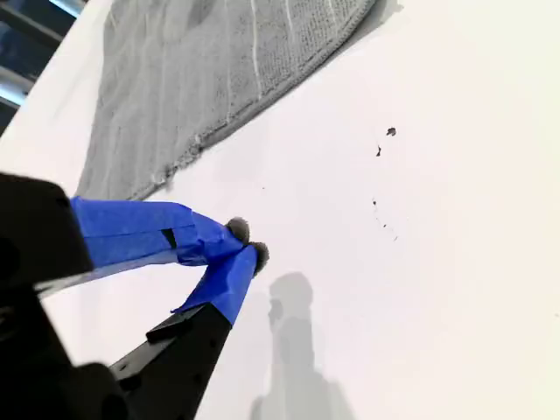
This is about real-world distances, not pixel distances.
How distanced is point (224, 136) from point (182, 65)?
0.087m

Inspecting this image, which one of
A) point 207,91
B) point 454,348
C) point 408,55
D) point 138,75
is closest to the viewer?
point 454,348

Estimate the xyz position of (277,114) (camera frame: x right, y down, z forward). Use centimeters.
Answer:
(-0.3, -4.5, 18.8)

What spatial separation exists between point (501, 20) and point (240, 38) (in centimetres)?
14.0

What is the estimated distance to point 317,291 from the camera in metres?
0.143

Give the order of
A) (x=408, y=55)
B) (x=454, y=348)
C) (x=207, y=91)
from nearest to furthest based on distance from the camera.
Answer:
(x=454, y=348), (x=408, y=55), (x=207, y=91)

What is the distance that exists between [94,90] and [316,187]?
311mm

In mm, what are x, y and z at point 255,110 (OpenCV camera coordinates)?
(-14, -49, 195)

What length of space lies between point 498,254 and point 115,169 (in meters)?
0.253

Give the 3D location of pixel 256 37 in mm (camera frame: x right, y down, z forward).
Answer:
(-14, -92, 213)

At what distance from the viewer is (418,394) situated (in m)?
0.111

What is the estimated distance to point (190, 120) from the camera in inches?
9.17

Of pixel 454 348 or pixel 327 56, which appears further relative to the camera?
pixel 327 56

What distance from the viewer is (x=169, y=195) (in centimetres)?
22.6

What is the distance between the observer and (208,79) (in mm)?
234

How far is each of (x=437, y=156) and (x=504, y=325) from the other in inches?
2.14

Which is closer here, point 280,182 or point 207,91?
point 280,182

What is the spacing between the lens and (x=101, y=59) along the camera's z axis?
0.392 meters

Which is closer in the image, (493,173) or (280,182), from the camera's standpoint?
(493,173)

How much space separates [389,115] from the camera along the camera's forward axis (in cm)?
14.6

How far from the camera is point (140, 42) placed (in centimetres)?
33.0

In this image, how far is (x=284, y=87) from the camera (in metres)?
0.186
